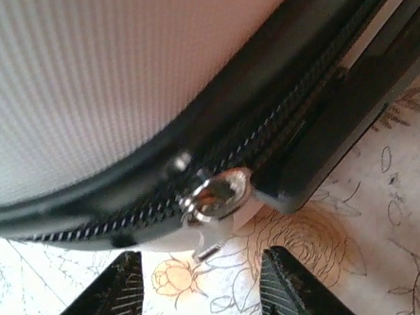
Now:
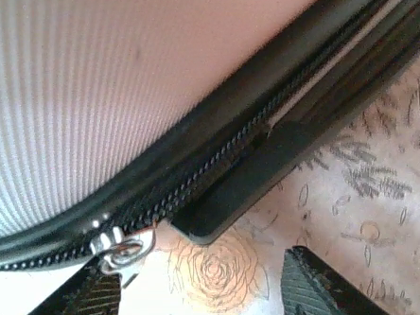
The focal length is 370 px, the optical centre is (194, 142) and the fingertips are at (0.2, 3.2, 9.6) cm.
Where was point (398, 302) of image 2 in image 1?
out of view
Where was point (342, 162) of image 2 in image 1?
out of view
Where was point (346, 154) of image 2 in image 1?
out of view
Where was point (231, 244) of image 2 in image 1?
[313, 220]
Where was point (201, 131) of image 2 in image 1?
[285, 41]
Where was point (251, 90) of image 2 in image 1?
out of view
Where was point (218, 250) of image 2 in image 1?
[299, 229]
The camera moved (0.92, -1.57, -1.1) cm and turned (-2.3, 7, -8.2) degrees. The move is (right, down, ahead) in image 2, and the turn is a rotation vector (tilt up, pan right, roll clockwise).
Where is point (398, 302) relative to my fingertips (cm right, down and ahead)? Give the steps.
Same point in image 1: out of view, so can't triangulate
Estimated depth ≈ 16.3 cm
Right of the camera = (x - centre x) * depth / focal length = (398 - 194) * 16.3 / 370 = 9.0 cm
Down from the camera = (y - centre y) * depth / focal length = (302 - 142) * 16.3 / 370 = 7.0 cm
From the fingertips = (right, down, depth) - fingertips = (9.0, 7.0, 16.3) - (0.2, 3.2, 9.6) = (8.8, 3.8, 6.7) cm
Between the fingers? no
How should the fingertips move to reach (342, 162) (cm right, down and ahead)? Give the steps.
Same point in image 1: out of view, so can't triangulate
Estimated depth ≈ 19.2 cm
Right of the camera = (x - centre x) * depth / focal length = (342 - 194) * 19.2 / 370 = 7.7 cm
Down from the camera = (y - centre y) * depth / focal length = (162 - 142) * 19.2 / 370 = 1.0 cm
From the fingertips = (right, down, depth) - fingertips = (7.7, 1.0, 19.2) - (0.2, 3.2, 9.6) = (7.5, -2.2, 9.6) cm
Between the fingers? no
